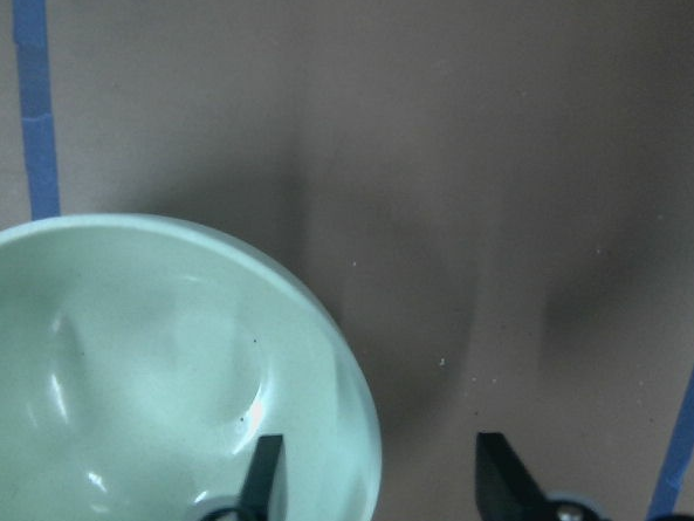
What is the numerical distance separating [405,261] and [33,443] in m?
0.141

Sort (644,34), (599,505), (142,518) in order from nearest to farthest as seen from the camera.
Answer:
(644,34), (142,518), (599,505)

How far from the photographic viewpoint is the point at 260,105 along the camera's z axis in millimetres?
174

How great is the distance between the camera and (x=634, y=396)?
0.665ft

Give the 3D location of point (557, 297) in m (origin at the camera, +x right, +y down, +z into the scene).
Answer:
(0.074, 0.013, 0.192)

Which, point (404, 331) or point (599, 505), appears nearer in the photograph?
point (404, 331)

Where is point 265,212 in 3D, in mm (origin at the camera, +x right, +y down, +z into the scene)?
(-28, -16, 184)

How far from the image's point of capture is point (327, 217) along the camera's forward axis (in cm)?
18.4

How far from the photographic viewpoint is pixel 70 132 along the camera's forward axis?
177 millimetres

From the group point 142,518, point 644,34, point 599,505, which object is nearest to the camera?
point 644,34

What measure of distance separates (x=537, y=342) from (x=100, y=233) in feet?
0.493

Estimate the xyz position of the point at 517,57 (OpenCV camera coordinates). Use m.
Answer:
(0.053, -0.063, 0.170)

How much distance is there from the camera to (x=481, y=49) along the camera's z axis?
0.555 feet

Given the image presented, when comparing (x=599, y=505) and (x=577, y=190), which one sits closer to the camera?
(x=577, y=190)

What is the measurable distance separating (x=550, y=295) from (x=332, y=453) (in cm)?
9.2

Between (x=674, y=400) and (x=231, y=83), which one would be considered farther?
(x=674, y=400)

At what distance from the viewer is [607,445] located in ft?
0.685

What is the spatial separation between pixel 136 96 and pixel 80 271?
0.059 meters

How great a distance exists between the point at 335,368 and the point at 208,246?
6.3cm

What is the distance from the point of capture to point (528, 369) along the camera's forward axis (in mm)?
200

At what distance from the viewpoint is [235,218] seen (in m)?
0.185

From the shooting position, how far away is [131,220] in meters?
0.132
